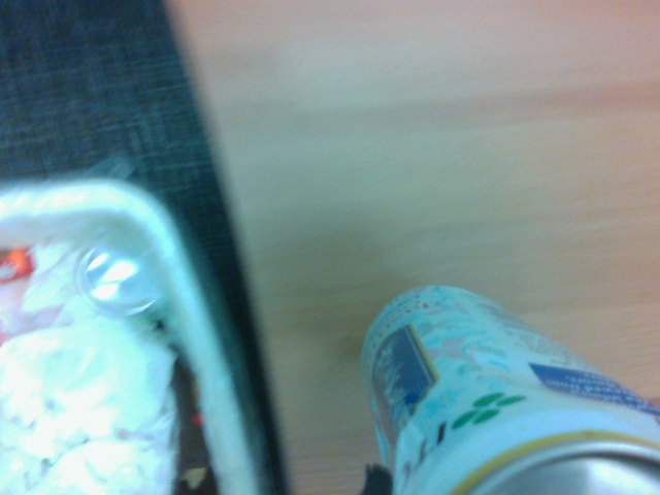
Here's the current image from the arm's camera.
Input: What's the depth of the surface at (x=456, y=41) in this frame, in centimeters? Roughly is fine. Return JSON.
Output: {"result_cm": 25}
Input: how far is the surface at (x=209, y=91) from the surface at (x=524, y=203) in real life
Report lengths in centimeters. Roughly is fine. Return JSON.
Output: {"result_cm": 13}
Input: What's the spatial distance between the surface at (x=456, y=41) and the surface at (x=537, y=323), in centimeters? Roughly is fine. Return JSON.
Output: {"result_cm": 12}
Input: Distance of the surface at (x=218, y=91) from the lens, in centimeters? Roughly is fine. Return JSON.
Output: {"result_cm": 25}
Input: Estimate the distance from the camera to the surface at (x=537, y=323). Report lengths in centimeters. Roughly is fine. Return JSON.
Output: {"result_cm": 26}
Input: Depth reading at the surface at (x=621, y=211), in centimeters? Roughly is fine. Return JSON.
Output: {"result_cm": 26}
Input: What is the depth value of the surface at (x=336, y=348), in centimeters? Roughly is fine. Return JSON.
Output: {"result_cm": 25}
